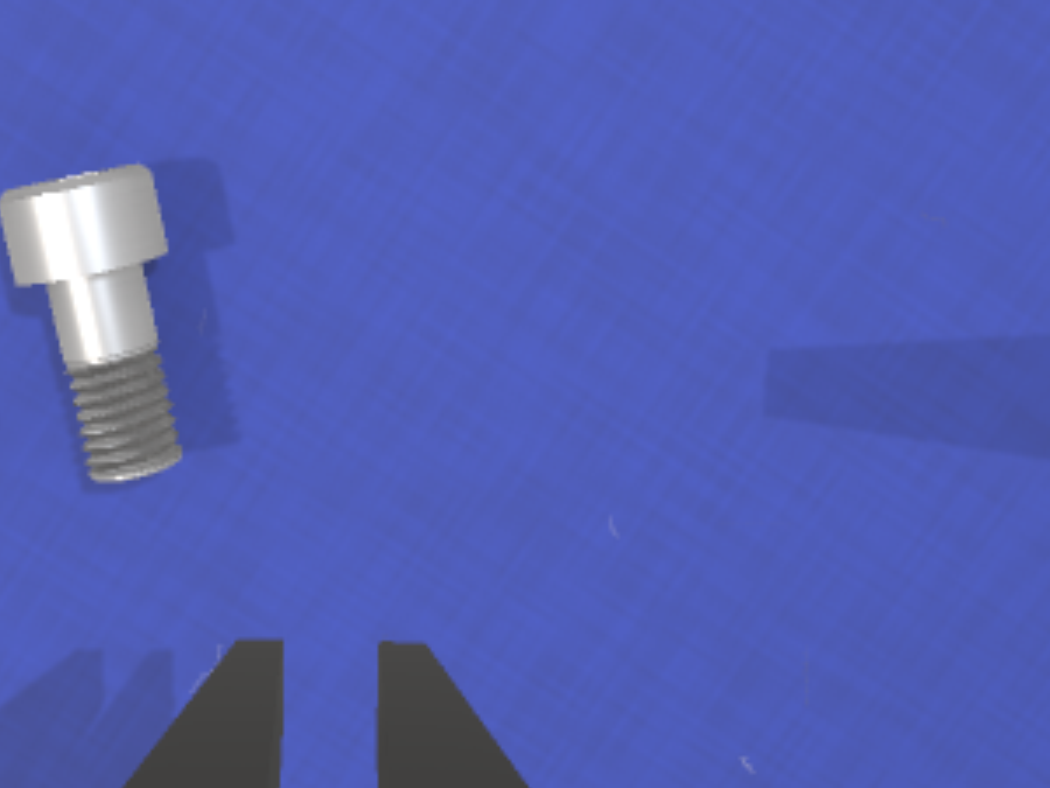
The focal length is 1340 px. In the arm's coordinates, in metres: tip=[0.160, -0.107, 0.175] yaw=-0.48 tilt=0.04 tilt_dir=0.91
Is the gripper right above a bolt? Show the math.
Bolt: at (99, 306)
Spot straight below the gripper: (330, 393)
Offset right in the picture: about -0.037 m
Offset up in the picture: about 0.018 m
Picture right, in the arm's axes = (cos(yaw), sin(yaw)) = (cos(-0.48), sin(-0.48)) = (0.887, -0.462)
Picture up, in the arm's axes = (-sin(yaw), cos(yaw)) = (0.462, 0.887)
Move = offset right * picture right + offset up * picture up = -0.037 * (0.887, -0.462) + 0.018 * (0.462, 0.887) = (-0.025, 0.033) m
Goal = tip + move = (0.160, -0.107) + (-0.025, 0.033) = (0.135, -0.074) m
Length of the move = sqrt((-0.025)^2 + 0.033^2) = 0.041 m
Lined up (within 0.02 m)? 0.041 >= 0.02, so no
